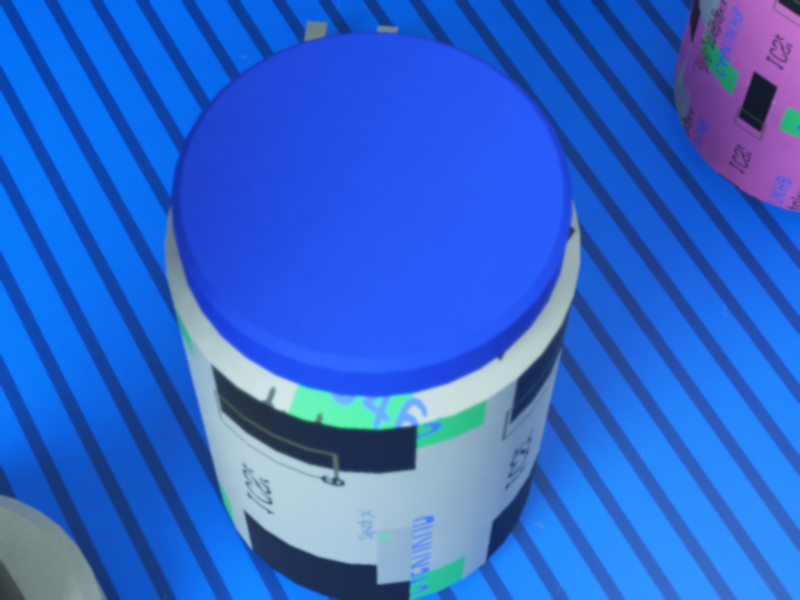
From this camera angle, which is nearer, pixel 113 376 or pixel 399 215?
pixel 399 215

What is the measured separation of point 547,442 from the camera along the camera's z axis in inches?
17.05

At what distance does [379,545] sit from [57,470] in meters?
0.11

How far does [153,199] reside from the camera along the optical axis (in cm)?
46.9

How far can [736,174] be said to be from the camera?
18.19 inches

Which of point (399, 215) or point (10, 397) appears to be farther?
point (10, 397)

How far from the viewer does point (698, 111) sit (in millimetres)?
461

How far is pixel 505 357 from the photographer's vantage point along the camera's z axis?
309 millimetres

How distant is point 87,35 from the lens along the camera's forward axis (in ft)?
1.64

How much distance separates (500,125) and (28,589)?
0.536 feet

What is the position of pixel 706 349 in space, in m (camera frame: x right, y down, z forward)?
(0.088, 0.014, 0.447)

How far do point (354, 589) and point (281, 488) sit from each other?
60mm

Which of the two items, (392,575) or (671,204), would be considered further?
(671,204)

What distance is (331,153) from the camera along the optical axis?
31.2 cm

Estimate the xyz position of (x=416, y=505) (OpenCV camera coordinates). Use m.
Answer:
(0.004, 0.045, 0.345)

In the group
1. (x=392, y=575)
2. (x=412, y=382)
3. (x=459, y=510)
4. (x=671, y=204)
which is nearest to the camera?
(x=412, y=382)

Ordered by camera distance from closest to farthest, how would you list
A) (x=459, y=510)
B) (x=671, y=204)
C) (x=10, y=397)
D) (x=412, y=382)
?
(x=412, y=382)
(x=459, y=510)
(x=10, y=397)
(x=671, y=204)

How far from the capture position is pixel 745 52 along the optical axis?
0.42m

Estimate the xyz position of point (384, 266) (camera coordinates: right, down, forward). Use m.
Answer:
(-0.003, -0.006, 0.300)

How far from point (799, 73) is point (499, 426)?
0.482 ft

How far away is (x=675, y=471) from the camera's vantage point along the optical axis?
42.9 centimetres

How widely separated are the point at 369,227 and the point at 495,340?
0.03 m

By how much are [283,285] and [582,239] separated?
0.18m
